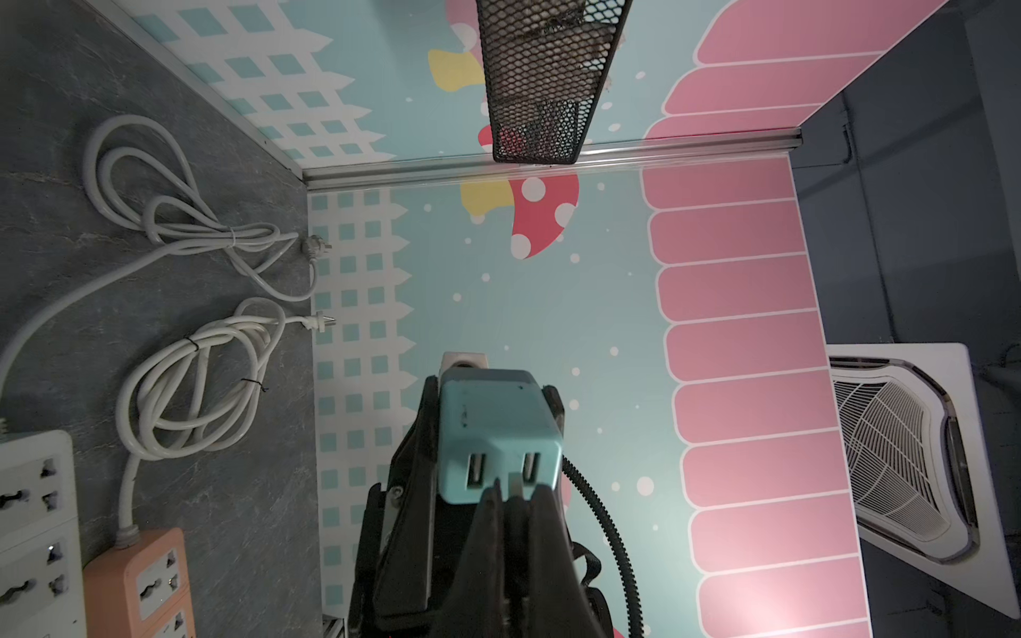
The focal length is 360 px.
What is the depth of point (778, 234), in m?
0.69
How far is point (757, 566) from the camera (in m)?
0.62
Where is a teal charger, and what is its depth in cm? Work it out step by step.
Pixel: (501, 437)
Edge pixels: (438, 435), (561, 435)
Apparent size = 561 − 438 = 123 px
Real size ≈ 4.1 cm
Depth = focal length × real size ÷ apparent size = 360 × 4.1 ÷ 123 = 12.0 cm
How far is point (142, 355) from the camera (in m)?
0.31
